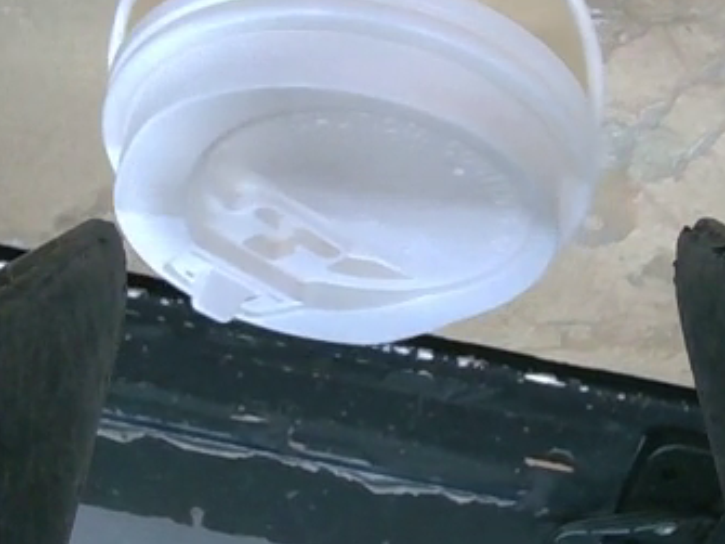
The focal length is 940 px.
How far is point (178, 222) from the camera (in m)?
0.163
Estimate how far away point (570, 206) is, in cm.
16.4
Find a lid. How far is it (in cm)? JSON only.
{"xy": [349, 126], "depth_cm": 14.4}
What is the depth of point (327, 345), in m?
0.336
